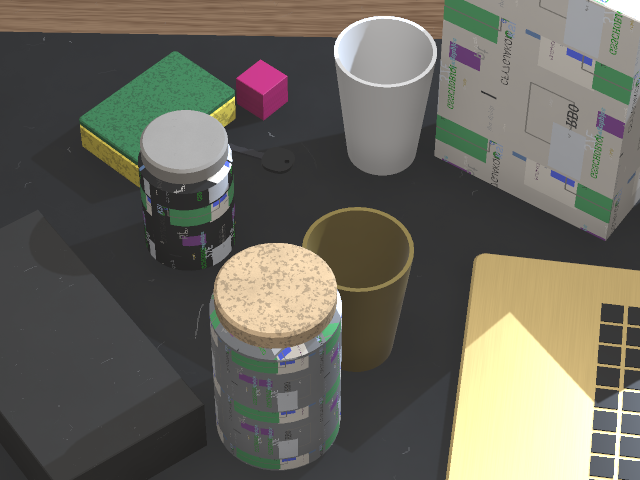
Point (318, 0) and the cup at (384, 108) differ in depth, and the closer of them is the cup at (384, 108).
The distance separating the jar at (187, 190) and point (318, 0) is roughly 5.0ft.
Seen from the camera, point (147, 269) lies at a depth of 4.8ft.
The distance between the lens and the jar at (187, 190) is 4.6ft.
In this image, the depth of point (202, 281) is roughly 4.8ft.
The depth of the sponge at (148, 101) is 5.0ft.
